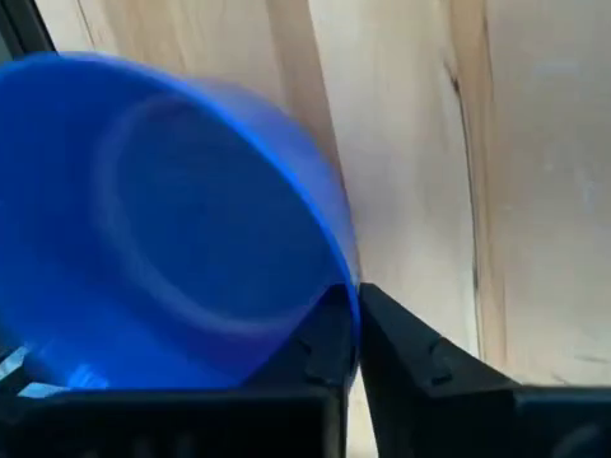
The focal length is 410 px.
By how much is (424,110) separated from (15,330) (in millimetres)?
139

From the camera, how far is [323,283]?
0.432 feet

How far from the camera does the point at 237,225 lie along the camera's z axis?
0.135 m

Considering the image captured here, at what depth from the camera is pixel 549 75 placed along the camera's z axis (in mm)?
95

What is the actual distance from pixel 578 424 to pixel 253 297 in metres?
0.117

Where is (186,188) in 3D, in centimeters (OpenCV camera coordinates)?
(-3.8, -1.3, 13.5)

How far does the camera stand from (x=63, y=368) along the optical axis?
134 mm

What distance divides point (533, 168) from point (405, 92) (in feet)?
0.126

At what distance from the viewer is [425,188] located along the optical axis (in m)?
0.117

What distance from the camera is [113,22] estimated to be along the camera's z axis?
5.24 inches

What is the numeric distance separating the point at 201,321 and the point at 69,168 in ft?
0.221

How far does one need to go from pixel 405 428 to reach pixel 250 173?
0.085 meters

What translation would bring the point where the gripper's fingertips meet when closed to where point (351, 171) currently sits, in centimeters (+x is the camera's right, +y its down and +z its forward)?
(0.1, -3.6, 1.5)

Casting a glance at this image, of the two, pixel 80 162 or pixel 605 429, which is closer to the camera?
pixel 605 429

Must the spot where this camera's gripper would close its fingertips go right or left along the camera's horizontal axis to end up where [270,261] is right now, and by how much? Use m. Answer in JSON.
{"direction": "left", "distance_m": 0.024}

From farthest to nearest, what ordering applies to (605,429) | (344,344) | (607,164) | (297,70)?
(297,70), (607,164), (344,344), (605,429)

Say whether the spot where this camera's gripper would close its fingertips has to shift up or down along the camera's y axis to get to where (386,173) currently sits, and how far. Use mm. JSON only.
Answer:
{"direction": "up", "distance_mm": 35}

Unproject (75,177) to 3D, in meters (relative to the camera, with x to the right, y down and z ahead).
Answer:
(-0.074, -0.017, 0.135)

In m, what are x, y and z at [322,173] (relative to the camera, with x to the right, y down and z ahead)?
(0.005, -0.016, 0.119)

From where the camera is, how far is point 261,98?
0.406ft

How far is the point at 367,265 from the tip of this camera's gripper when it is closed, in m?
0.028

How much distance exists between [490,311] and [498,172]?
0.044 metres

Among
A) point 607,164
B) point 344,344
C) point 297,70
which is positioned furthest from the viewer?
point 297,70

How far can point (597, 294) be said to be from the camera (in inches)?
4.37

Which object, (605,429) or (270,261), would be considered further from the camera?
(270,261)

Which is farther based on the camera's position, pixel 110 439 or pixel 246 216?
pixel 246 216

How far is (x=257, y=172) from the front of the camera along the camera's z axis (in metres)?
0.126
